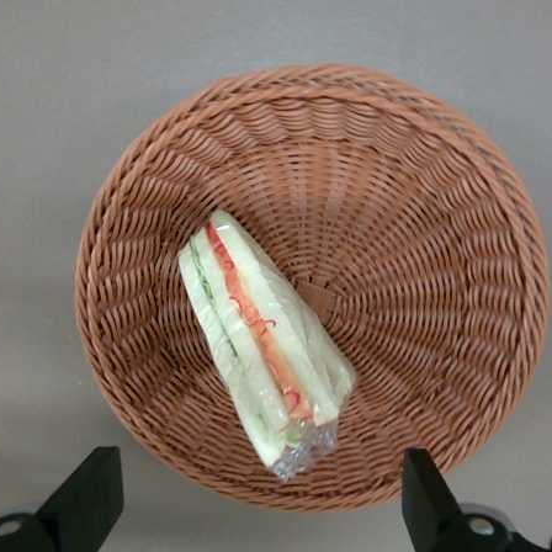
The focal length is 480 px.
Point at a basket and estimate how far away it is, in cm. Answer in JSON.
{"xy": [392, 212], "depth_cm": 31.6}
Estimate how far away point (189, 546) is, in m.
0.426
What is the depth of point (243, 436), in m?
0.363
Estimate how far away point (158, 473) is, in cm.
40.1
